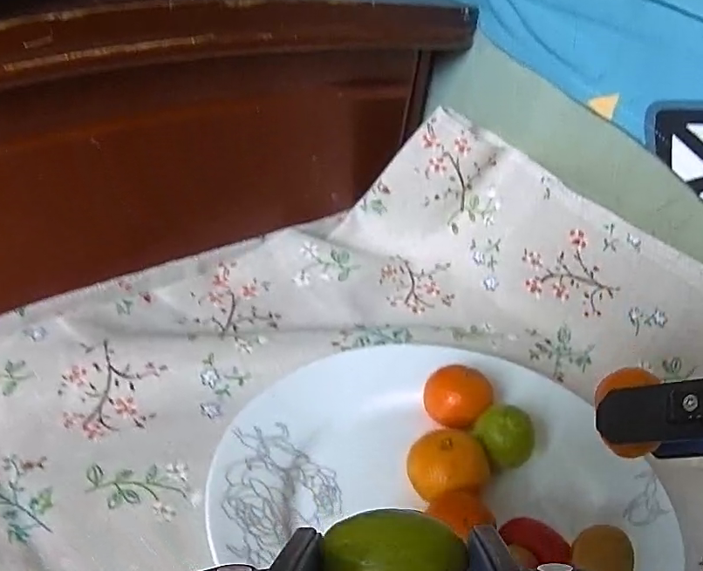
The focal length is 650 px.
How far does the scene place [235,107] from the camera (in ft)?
1.12

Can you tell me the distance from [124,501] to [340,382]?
118 mm

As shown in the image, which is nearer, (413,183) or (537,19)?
(537,19)

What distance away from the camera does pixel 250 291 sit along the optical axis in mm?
379

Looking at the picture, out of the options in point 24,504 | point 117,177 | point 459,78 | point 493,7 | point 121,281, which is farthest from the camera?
point 459,78

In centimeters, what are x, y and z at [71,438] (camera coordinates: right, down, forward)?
(-12.7, 6.5, 26.8)

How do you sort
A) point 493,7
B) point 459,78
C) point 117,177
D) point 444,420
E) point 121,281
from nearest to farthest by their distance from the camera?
1. point 444,420
2. point 117,177
3. point 121,281
4. point 493,7
5. point 459,78

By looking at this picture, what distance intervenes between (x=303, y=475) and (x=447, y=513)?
67 mm

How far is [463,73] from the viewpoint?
0.42 meters

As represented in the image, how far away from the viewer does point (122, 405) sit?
11.41 inches

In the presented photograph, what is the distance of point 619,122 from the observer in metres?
0.33

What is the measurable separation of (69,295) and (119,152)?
0.270ft

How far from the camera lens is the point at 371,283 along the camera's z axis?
0.40 meters

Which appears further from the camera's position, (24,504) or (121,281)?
(121,281)

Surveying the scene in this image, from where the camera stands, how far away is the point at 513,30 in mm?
376

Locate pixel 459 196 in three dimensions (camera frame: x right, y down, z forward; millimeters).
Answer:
(67, -57, 409)

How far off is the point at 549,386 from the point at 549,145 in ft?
0.49

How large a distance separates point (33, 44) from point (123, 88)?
5.9cm

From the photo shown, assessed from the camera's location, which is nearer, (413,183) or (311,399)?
(311,399)

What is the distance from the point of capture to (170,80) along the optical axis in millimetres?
308

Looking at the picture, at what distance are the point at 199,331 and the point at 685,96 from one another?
287 mm

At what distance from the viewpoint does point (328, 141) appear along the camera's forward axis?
400 millimetres

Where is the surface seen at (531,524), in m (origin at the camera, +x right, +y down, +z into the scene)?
(0.071, 0.093, 0.236)
